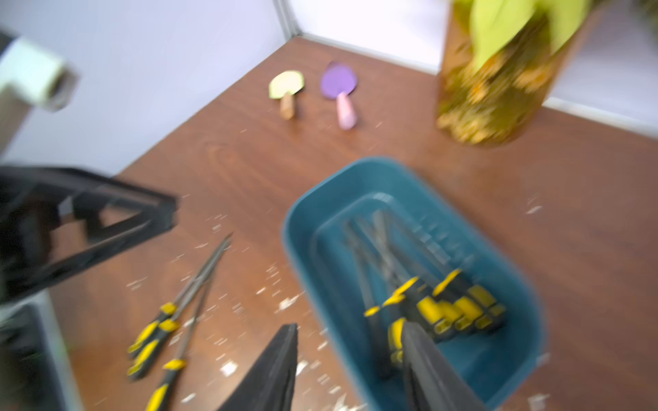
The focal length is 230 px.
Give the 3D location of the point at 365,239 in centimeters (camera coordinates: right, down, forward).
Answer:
(4.2, 4.3, 31.5)

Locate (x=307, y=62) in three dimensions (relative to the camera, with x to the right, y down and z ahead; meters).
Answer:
(-0.072, -0.350, 0.604)

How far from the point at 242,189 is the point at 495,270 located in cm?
38.5

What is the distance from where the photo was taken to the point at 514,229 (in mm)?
290

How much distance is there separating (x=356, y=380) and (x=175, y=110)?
25.89 inches

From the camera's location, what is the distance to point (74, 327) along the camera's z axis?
336 millimetres

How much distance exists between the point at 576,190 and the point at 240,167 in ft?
1.712

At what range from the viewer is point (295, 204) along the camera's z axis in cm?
29.3

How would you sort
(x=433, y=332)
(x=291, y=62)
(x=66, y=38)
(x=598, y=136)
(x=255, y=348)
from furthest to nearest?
(x=291, y=62)
(x=66, y=38)
(x=598, y=136)
(x=255, y=348)
(x=433, y=332)

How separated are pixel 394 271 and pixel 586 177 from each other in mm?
284

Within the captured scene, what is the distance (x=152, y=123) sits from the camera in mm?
541

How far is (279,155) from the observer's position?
1.448 ft

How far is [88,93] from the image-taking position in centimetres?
45.0

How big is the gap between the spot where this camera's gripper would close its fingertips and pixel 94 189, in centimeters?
16.9

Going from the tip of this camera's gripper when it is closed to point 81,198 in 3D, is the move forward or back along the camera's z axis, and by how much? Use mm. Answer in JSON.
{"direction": "forward", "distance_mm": 41}

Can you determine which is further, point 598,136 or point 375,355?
point 598,136

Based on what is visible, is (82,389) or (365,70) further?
(365,70)

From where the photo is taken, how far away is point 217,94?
2.032 ft

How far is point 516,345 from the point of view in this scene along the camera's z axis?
199 mm

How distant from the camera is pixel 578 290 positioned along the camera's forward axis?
24.5cm

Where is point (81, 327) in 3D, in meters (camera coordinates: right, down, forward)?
(-0.368, 0.164, 0.334)

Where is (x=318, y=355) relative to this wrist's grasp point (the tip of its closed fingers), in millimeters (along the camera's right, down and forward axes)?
(-24, 106, 165)

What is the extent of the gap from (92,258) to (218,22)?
24.58 inches

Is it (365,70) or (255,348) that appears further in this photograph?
(365,70)

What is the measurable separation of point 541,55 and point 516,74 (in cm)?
2.5

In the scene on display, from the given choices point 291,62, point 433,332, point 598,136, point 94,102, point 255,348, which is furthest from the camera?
point 291,62

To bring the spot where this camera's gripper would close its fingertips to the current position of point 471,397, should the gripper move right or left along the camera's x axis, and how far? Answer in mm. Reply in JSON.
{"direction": "right", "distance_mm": 32}
